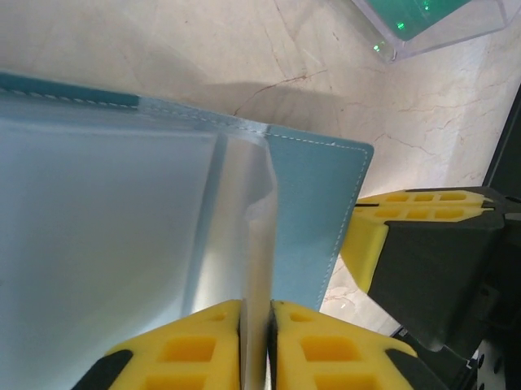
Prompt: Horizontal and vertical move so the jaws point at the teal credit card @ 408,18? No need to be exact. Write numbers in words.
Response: right by three inches; up by three inches

